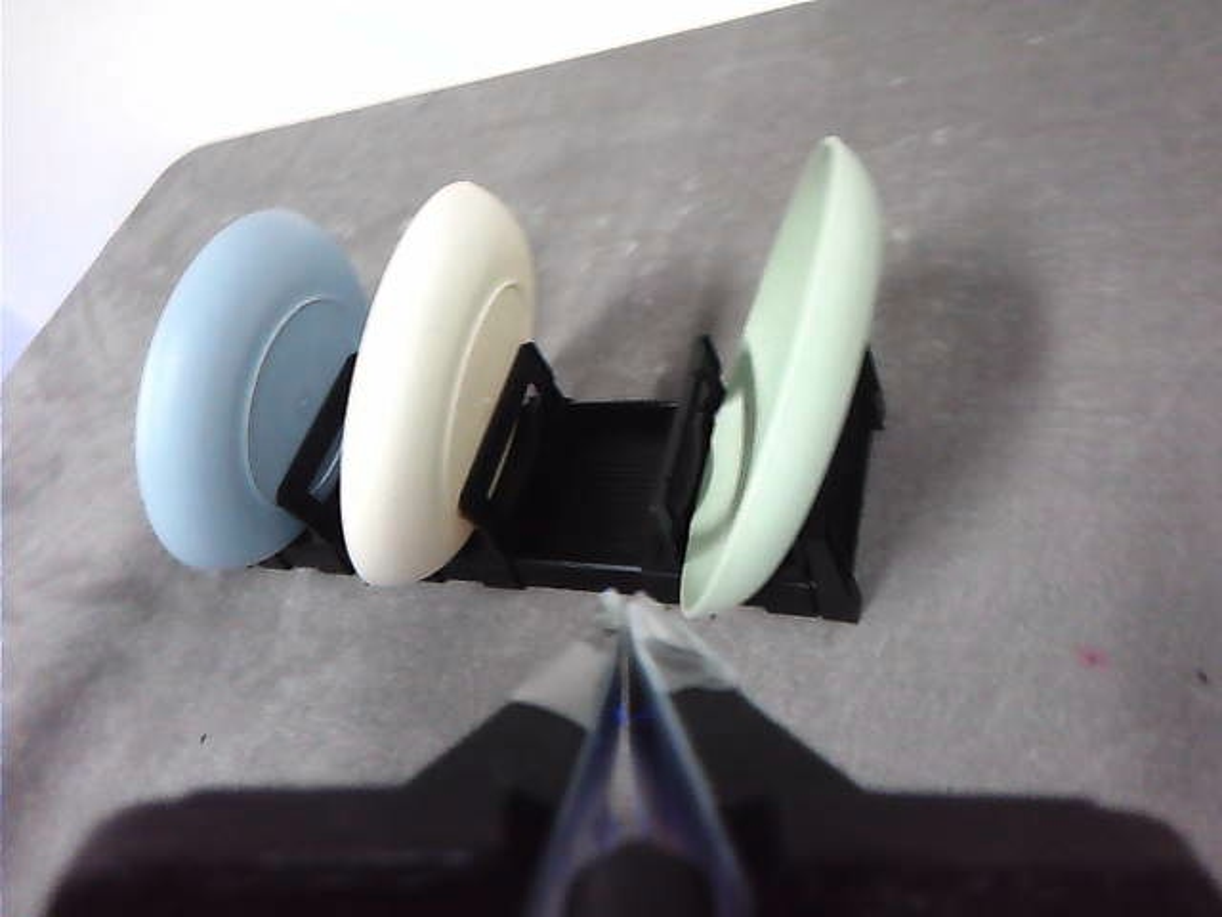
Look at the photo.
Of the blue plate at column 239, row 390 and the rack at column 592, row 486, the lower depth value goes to the blue plate.
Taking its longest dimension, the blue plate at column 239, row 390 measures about 0.188 meters.
